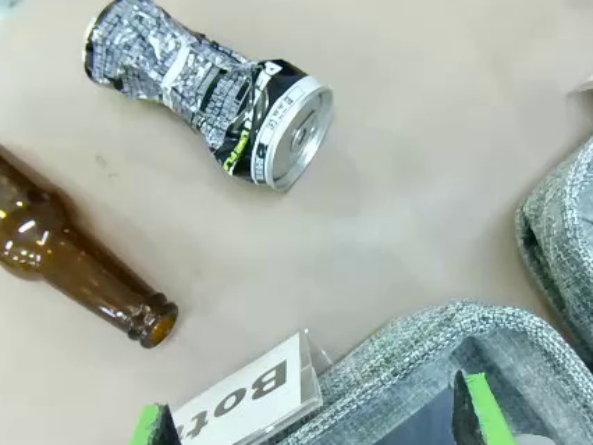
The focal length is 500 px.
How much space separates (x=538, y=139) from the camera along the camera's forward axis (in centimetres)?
24.8

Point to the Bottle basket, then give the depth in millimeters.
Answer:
(428, 345), 164 millimeters

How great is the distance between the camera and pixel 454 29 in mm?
266

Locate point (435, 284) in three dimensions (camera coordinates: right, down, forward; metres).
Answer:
(0.068, 0.030, 0.242)

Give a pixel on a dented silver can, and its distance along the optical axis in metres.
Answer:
(209, 88), 0.232 metres

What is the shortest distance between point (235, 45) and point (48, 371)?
22.1 cm

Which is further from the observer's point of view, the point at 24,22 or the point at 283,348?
the point at 24,22

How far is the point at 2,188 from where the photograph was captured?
0.24 metres

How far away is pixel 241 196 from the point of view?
26.4 cm

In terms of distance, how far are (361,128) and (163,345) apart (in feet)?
0.51

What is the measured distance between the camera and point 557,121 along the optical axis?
0.812ft

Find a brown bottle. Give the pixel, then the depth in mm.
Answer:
[41,230], 232 mm

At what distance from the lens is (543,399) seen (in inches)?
6.83

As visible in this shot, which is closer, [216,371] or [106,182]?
[216,371]

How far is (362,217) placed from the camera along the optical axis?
253 mm

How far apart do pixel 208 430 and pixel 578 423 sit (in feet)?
0.49

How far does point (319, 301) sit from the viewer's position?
249 millimetres

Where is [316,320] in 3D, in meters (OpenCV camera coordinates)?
(0.010, 0.048, 0.247)

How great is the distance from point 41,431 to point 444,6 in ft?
1.14

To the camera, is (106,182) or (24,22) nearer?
(106,182)
